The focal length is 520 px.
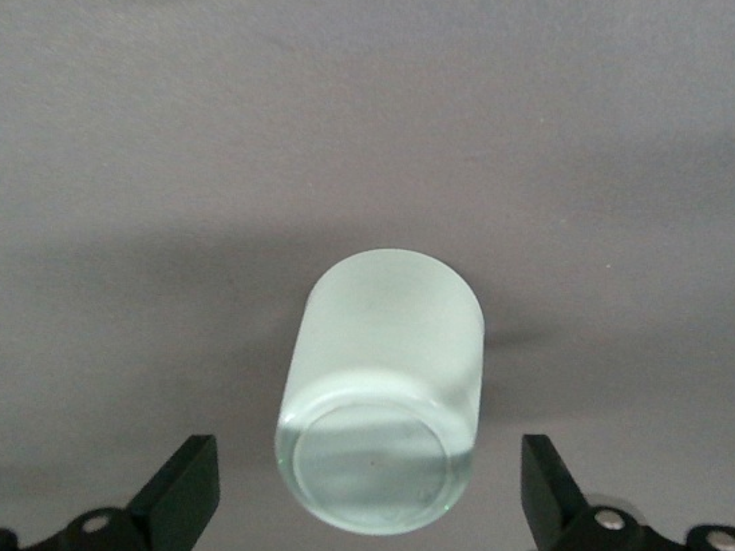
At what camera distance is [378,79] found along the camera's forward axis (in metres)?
0.187

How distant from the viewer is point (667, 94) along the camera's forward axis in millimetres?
179

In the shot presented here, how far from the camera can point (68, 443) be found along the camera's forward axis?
25.8 cm

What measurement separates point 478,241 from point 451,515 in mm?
141

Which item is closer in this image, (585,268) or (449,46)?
(449,46)

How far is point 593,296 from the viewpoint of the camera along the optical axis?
20.8 centimetres

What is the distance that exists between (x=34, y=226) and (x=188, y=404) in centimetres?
10.0

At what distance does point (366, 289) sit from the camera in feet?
0.587

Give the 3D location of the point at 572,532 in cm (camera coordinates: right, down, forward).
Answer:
(4.0, 5.1, 10.0)

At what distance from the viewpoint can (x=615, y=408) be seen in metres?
0.225

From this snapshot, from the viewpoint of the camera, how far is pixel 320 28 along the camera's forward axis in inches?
7.20

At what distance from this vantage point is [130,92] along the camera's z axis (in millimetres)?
197

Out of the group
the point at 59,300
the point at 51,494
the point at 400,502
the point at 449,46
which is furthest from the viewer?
the point at 51,494

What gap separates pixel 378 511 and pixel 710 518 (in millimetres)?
196

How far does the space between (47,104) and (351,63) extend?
0.118 metres

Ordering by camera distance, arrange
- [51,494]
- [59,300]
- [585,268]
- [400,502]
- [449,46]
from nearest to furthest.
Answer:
[400,502]
[449,46]
[585,268]
[59,300]
[51,494]

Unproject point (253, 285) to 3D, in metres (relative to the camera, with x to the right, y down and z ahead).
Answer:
(-0.047, 0.004, 0.220)

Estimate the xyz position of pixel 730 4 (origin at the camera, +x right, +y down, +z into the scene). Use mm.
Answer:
(123, -92, 168)

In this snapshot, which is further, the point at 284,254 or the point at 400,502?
the point at 284,254

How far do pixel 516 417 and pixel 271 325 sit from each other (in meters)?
0.117

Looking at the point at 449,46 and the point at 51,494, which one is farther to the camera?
the point at 51,494

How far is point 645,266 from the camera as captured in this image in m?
0.202

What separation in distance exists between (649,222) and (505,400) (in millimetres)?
96
